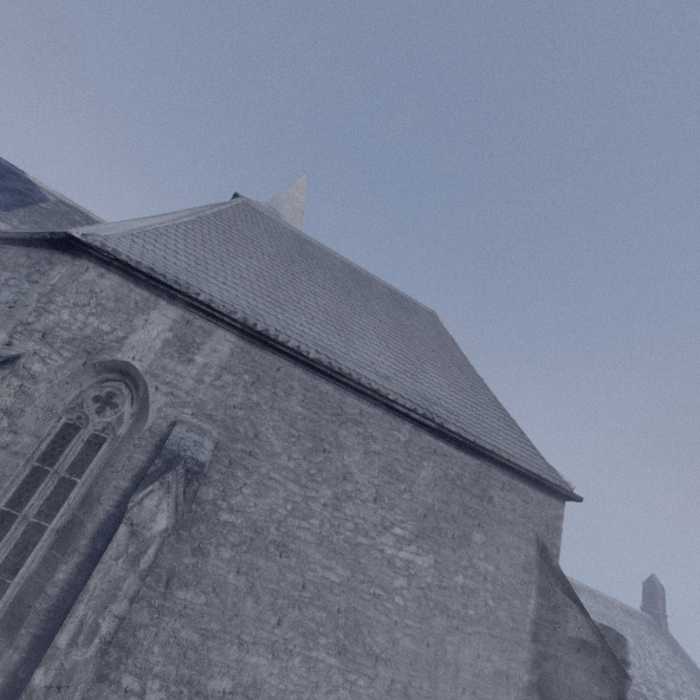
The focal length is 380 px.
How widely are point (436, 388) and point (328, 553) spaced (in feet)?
13.1

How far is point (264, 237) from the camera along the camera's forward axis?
9498mm

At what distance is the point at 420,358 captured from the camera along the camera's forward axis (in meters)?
9.05

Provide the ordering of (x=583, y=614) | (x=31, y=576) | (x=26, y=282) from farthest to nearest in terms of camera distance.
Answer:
(x=583, y=614)
(x=26, y=282)
(x=31, y=576)

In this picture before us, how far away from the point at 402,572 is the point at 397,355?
4.21 metres

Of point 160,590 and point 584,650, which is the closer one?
point 160,590

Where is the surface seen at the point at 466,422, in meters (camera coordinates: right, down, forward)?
(2.38, 1.47, 7.73)

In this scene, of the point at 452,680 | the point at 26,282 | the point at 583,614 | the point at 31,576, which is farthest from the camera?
the point at 583,614

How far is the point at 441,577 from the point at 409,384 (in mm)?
3392

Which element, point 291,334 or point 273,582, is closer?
point 273,582

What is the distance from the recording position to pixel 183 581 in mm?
5126

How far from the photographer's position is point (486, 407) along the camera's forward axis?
8.91 m

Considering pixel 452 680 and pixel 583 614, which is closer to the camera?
pixel 452 680

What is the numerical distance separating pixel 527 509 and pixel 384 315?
536 centimetres

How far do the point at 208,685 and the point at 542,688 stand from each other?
5.35 m

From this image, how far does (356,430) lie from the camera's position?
660cm

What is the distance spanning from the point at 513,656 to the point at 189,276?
8.53 m

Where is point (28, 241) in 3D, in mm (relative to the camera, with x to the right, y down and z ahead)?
(-5141, -1739, 6070)

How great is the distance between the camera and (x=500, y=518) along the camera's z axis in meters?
7.17

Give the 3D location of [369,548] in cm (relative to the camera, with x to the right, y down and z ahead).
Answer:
(32, 316, 613)

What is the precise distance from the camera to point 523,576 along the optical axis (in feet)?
23.0

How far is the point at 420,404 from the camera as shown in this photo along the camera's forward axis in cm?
720

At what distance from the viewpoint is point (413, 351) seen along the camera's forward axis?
9.15 metres
